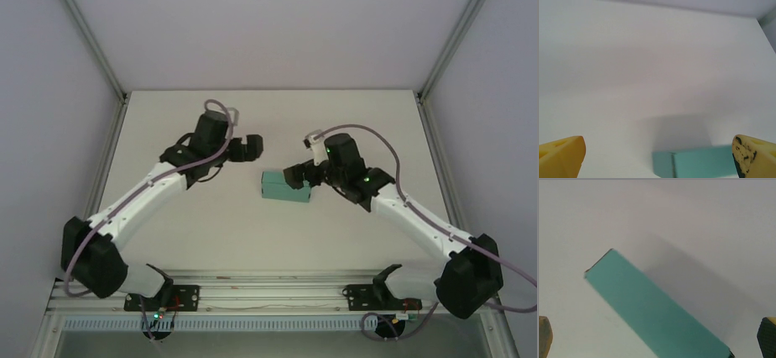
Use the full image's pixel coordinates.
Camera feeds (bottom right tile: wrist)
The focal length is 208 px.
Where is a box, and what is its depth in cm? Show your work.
Position in the image: (658, 319)
Endpoints: (641, 338), (673, 300)
Size in the image = √((673 − 641)² + (338 − 300)²) = 50 px
Real size ≈ 4.2 cm
Distance = focal length × real size ÷ size in the image = 208 × 4.2 ÷ 50 = 17.5 cm
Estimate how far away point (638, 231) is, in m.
0.345
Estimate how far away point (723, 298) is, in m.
0.276
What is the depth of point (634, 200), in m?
0.375
